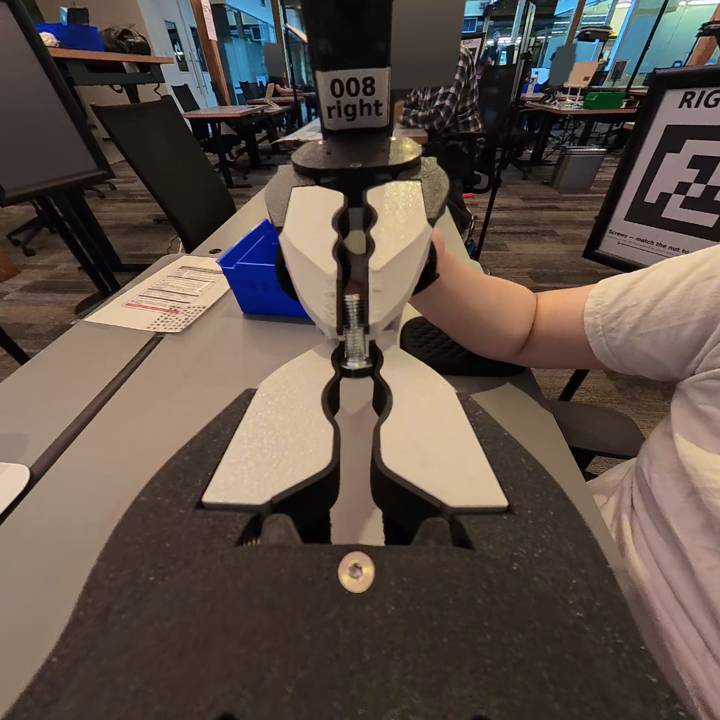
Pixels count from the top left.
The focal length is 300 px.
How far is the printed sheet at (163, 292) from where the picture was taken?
61.0 cm

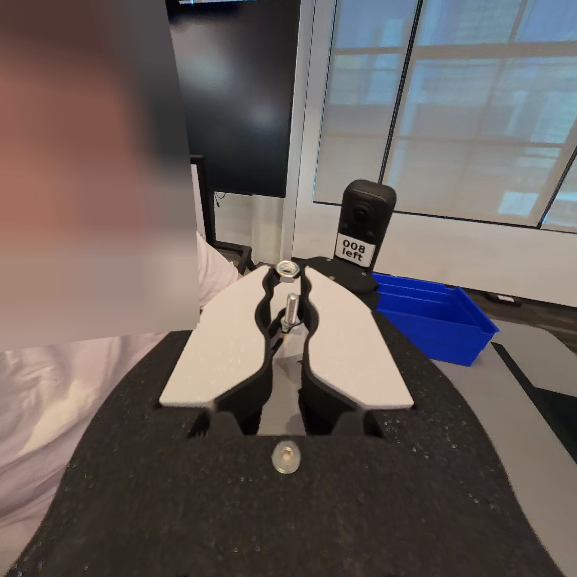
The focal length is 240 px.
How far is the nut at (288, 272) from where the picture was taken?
13.7 cm

